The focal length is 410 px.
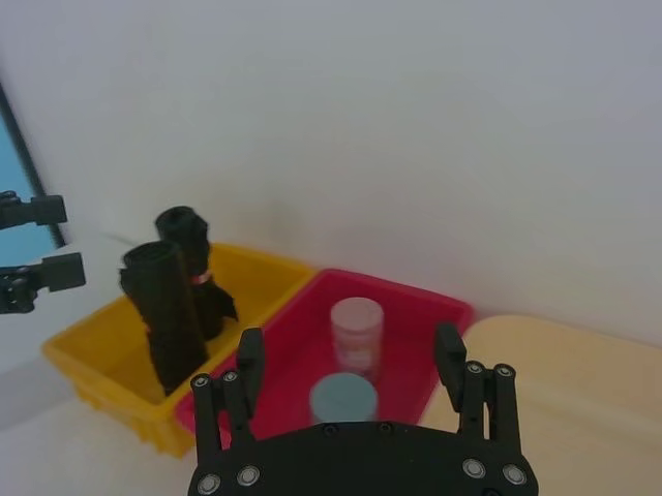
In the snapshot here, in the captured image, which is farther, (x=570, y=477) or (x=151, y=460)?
(x=151, y=460)

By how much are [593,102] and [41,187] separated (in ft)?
3.01

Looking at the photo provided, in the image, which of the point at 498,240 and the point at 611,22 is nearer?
the point at 611,22

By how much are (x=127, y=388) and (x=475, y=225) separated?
392 mm

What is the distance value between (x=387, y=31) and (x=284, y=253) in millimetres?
289

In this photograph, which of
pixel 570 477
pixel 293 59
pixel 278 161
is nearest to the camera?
pixel 570 477

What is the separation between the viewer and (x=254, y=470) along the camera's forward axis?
9.9 centimetres

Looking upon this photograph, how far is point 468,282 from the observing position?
412 millimetres

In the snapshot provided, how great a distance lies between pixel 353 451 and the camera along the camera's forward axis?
104 mm

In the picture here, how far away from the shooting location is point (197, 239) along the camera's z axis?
0.42 m

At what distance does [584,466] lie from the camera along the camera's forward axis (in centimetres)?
33.1

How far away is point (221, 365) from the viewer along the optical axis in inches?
14.04

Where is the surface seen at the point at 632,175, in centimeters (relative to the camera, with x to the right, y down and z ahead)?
(22.3, -5.4, 30.0)

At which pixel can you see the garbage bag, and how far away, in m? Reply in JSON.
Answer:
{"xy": [166, 326], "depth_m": 0.366}

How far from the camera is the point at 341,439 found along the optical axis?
0.351 ft

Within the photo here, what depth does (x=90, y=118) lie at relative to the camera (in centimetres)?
61.7

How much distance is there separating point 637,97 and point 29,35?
774 millimetres

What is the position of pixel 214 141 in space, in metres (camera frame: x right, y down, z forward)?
(-0.148, -0.134, 0.507)
